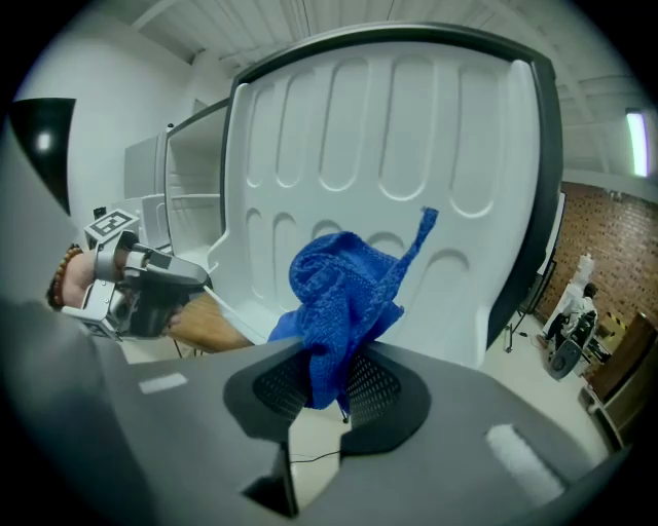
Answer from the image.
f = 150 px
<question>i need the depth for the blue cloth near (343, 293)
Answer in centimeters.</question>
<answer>7.1</answer>
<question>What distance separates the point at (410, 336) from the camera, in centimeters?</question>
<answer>15.5</answer>
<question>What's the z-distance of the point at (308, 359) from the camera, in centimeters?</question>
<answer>6.9</answer>
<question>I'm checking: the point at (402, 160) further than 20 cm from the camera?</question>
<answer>no</answer>
